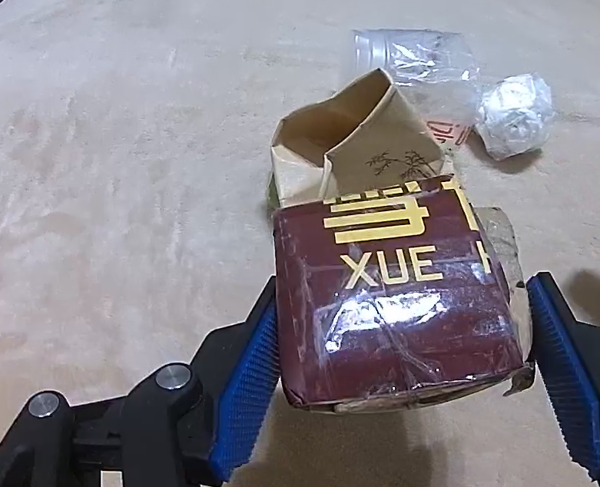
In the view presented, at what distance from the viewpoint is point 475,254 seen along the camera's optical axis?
10.1 cm

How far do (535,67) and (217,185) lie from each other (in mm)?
306

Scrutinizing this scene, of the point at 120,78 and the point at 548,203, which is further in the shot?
the point at 120,78

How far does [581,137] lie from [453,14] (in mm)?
207

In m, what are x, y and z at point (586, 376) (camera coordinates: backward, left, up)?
(-0.073, -0.050, -0.026)

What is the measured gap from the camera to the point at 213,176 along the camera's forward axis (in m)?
0.26

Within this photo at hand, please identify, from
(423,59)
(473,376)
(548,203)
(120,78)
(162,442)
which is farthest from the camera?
(120,78)

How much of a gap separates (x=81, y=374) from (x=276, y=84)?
0.22 metres

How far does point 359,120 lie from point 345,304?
133 mm

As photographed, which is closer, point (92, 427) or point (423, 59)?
point (92, 427)

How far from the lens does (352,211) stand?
112mm

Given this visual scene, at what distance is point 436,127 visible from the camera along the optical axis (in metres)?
0.26

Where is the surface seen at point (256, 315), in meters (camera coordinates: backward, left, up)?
(-0.105, 0.010, -0.016)

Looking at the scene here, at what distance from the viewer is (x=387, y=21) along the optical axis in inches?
15.70

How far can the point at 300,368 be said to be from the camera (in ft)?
0.31

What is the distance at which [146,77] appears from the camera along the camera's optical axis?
30.4 cm

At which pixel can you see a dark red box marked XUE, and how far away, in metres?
(392,302), 0.097 metres

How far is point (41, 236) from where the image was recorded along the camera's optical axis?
22.1 cm
